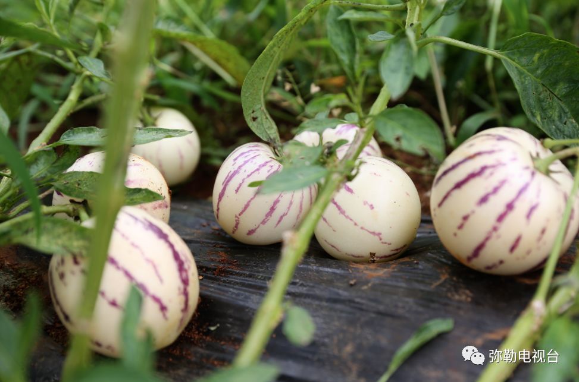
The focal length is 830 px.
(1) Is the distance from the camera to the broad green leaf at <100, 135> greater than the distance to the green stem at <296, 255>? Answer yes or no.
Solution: Yes.
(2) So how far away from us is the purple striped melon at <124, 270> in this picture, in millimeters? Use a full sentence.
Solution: Looking through the camera, the purple striped melon at <124, 270> is about 536 millimeters away.
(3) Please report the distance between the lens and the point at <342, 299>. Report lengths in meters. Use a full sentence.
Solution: The depth of the point at <342, 299> is 0.585 meters.
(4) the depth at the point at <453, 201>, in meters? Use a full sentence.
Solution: Seen from the camera, the point at <453, 201> lies at a depth of 0.568 meters.
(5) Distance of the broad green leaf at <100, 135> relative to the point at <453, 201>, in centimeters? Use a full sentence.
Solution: The point at <453, 201> and the broad green leaf at <100, 135> sit about 25.2 centimeters from each other.
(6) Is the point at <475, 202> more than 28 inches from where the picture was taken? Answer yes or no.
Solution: No.
